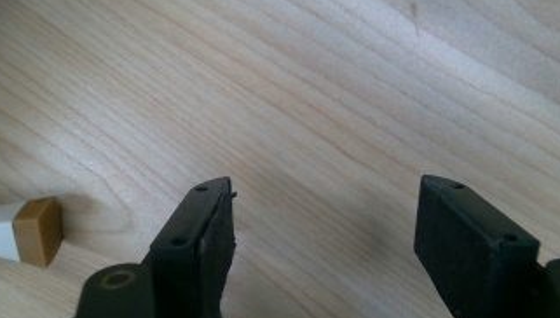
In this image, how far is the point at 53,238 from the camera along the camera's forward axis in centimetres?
11.1

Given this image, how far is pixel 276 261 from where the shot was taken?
0.393 ft

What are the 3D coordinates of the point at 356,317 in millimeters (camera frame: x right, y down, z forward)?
(25, 52, 121)

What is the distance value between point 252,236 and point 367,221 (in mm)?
37

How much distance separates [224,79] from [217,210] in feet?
0.163

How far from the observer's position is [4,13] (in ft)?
0.378

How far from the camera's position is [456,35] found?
11.6cm

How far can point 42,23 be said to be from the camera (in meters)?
0.115

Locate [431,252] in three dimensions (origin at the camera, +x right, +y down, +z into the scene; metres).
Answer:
(0.036, 0.022, 0.087)

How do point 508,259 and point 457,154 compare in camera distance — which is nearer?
point 508,259

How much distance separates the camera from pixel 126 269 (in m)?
0.067

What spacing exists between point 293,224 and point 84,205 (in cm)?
6.5

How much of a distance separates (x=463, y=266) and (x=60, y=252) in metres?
0.115

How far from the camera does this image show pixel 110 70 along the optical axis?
116 mm

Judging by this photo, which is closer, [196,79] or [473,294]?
[473,294]

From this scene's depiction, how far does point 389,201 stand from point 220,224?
0.198ft

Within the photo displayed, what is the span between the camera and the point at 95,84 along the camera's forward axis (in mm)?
116

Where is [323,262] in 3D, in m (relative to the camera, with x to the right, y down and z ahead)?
(0.014, 0.033, 0.120)

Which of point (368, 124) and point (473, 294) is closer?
point (473, 294)

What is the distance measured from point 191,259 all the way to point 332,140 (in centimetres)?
6.5

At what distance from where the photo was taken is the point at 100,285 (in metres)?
0.063
